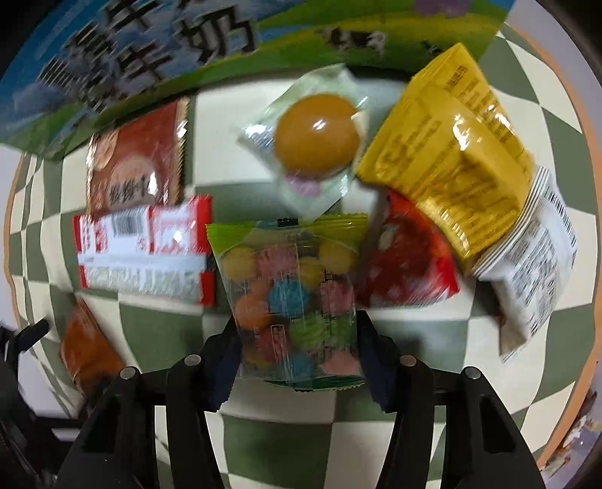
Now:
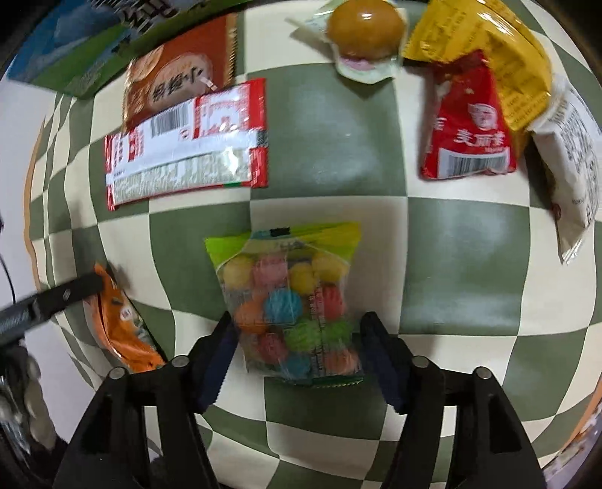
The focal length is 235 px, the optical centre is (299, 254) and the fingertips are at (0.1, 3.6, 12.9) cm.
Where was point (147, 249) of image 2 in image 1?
[121, 333]
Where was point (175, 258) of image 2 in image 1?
[146, 347]
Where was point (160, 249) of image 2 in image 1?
[132, 337]
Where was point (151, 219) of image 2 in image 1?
[121, 307]
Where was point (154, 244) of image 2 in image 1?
[127, 332]
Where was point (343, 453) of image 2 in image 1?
out of view
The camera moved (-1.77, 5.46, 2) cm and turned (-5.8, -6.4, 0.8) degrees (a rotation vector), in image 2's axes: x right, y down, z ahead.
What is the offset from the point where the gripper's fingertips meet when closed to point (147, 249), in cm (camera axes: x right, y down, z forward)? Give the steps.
Same point in image 1: (121, 333)
Lens distortion: too large to triangulate
Depth ≈ 14.3 cm
Right of the camera ≈ -11.0 cm
Down from the camera ≈ -0.3 cm
Offset = (right, down, depth) - fingertips = (-11.0, -0.3, 14.3) - (0.1, 3.6, 12.9) = (-11.1, -3.9, 1.4) cm
Between the fingers? no
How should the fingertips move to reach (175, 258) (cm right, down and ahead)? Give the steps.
Same point in image 1: (146, 347)
Lens distortion: too large to triangulate
Depth ≈ 13.7 cm
Right of the camera ≈ -8.1 cm
Down from the camera ≈ 0.2 cm
Offset = (right, down, depth) - fingertips = (-8.1, 0.2, 13.7) - (0.1, 3.6, 12.9) = (-8.2, -3.4, 0.8) cm
Between the fingers? no
